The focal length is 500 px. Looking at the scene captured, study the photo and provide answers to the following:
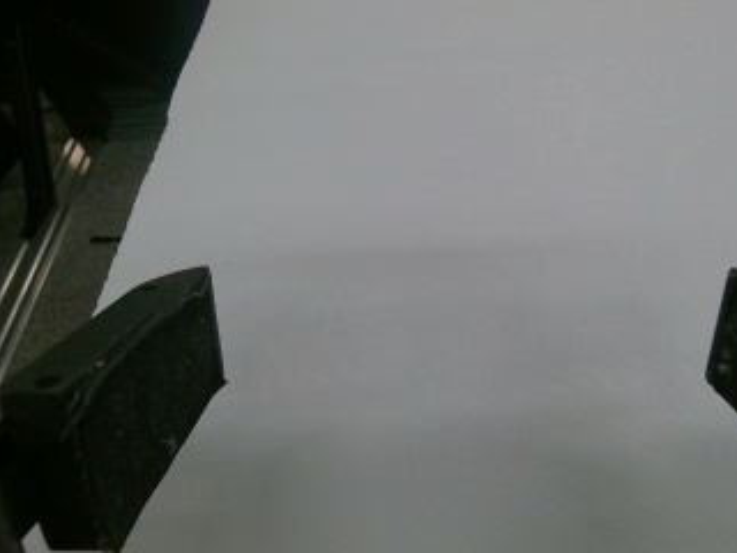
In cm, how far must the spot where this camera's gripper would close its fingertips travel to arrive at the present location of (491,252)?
5.8

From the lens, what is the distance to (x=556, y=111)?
0.665 ft

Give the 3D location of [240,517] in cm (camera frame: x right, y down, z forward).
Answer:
(-3.1, 5.8, 12.4)

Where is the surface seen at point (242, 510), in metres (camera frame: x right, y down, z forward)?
(-0.030, 0.057, 0.125)

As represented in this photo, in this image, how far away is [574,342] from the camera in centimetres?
14.0

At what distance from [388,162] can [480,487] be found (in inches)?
4.84

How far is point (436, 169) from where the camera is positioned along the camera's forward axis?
0.622ft

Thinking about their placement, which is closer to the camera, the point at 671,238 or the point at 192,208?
the point at 671,238

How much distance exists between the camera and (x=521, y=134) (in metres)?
0.197

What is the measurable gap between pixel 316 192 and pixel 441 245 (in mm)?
53

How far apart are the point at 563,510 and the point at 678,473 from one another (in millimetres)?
31

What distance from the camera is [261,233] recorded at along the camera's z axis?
17.9 cm

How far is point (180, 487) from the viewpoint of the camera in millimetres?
130

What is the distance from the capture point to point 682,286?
147 mm

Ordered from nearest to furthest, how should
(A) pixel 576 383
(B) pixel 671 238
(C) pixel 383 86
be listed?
(A) pixel 576 383, (B) pixel 671 238, (C) pixel 383 86

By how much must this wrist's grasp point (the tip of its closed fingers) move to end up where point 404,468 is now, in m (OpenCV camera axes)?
(-0.011, 0.047, 0.015)

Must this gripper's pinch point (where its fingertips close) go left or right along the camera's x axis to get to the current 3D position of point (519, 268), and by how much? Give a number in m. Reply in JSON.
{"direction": "right", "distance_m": 0.029}

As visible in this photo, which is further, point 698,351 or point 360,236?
point 360,236

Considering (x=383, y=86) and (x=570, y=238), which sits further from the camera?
(x=383, y=86)

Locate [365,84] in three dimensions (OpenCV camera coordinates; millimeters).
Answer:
(-1, -87, 228)

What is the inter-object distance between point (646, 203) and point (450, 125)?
0.082 m

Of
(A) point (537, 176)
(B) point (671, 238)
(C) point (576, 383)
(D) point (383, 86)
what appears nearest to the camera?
(C) point (576, 383)

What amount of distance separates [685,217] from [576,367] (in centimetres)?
7.3

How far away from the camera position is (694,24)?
9.17 inches

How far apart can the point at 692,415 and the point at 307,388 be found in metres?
0.104

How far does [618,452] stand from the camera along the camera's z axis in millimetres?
121

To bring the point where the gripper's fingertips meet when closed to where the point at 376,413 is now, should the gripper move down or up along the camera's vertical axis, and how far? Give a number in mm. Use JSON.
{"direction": "down", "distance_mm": 35}
